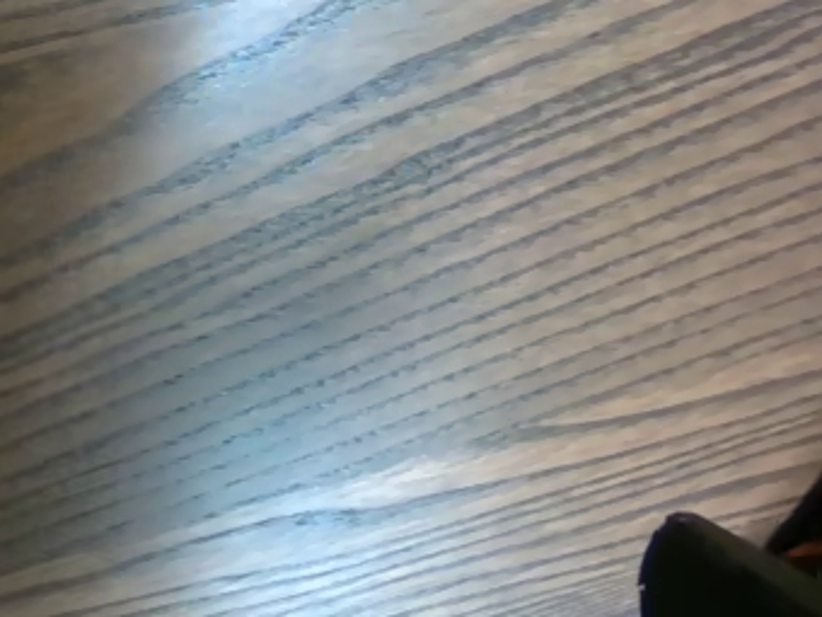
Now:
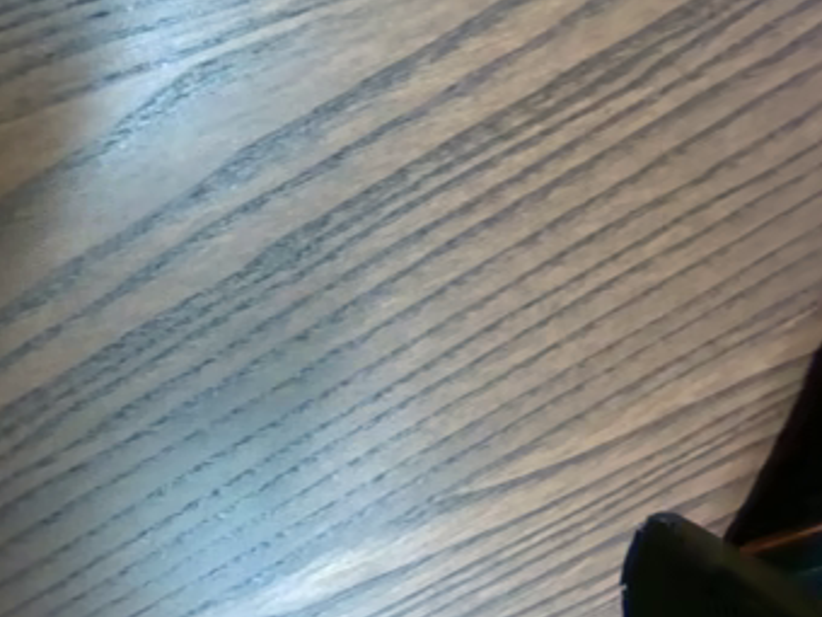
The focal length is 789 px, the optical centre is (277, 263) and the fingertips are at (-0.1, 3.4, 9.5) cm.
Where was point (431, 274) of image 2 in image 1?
[548, 210]
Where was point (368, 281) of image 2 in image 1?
[489, 207]
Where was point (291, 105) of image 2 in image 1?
[444, 30]
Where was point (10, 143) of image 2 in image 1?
[191, 31]
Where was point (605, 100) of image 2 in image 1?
[740, 66]
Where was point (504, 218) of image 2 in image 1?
[624, 167]
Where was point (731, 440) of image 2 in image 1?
[812, 423]
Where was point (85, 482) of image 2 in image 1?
[207, 352]
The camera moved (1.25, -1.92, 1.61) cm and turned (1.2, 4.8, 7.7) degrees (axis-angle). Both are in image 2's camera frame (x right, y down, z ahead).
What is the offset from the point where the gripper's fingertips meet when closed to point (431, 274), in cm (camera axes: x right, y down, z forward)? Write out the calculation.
Match in image 1: (548, 210)
Lens distortion: small
Without the rotation = (548, 210) rotated by (-1.2, -4.8, -7.7) degrees = (468, 197)
Parallax in y = 197 − 274 = -77 px
Pixels from centre = 197 − 263 = -66 px
Depth = (focal length × move down − pixels from centre × move ahead) / parallax = (789 × (-1.92) − (-66) × 1.61) / (-77) = (-1514.88 − (-106.26)) / (-77) = -1408.62 / (-77) = 18.3 cm
Right of the camera = (x − centre x) × depth / focal length = (431 − 277) × 18.3 / 789 = 3.6 cm
Down from the camera = (y − centre y) × depth / focal length = (274 − 263) × 18.3 / 789 = 0.3 cm
Offset = (right, down, depth) − fingertips = (3.6, 0.3, 18.3) − (-0.1, 3.4, 9.5) = (3.7, -3.1, 8.8) cm
Between the fingers? no
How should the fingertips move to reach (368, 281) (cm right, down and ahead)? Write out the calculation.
Match in image 1: (489, 207)
Lens distortion: small
Without the rotation = (489, 207) rotated by (-1.2, -4.8, -7.7) degrees = (411, 201)
Parallax in y = 201 − 281 = -80 px
Pixels from centre = 201 − 263 = -62 px
Depth = (focal length × move down − pixels from centre × move ahead) / parallax = (789 × (-1.92) − (-62) × 1.61) / (-80) = (-1514.88 − (-99.82)) / (-80) = -1415.06 / (-80) = 17.7 cm
Right of the camera = (x − centre x) × depth / focal length = (368 − 277) × 17.7 / 789 = 2.0 cm
Down from the camera = (y − centre y) × depth / focal length = (281 − 263) × 17.7 / 789 = 0.4 cm
Offset = (right, down, depth) − fingertips = (2.0, 0.4, 17.7) − (-0.1, 3.4, 9.5) = (2.1, -3.0, 8.2) cm
Between the fingers? no
